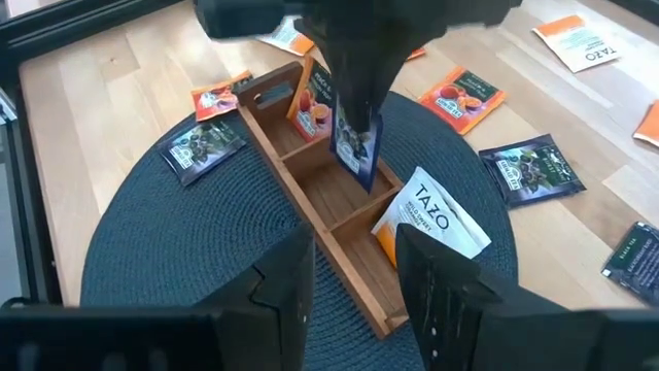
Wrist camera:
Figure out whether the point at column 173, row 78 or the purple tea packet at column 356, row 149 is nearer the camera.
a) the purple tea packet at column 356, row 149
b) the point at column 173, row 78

a)

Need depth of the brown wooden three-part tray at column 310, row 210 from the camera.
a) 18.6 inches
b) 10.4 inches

b)

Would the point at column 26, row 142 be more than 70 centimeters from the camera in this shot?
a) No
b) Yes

a)

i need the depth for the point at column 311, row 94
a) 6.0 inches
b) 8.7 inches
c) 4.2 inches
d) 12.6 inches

d)

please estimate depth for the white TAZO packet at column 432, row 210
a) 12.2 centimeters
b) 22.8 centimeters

b)

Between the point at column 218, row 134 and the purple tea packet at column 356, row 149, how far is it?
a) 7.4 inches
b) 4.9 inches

a)

